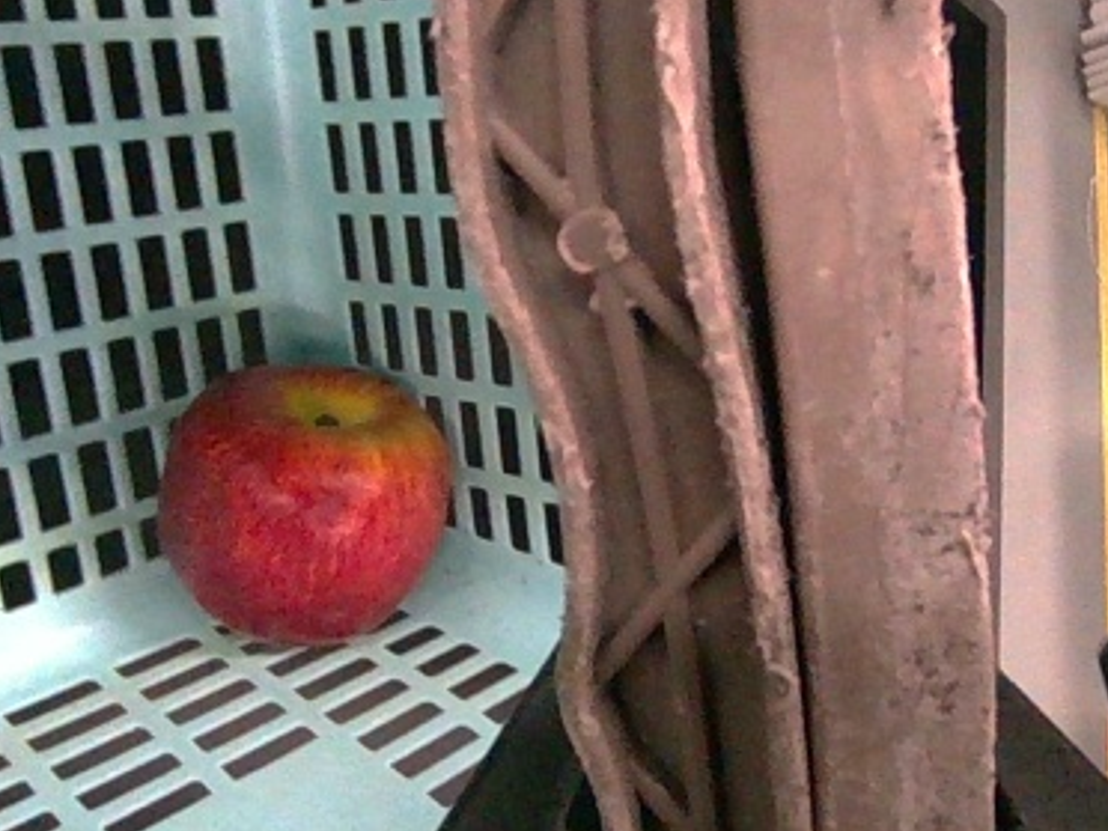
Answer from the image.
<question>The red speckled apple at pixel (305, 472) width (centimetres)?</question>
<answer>About 7.2 cm, judging by the image.</answer>
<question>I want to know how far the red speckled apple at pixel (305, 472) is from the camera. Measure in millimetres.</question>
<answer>298 mm.</answer>
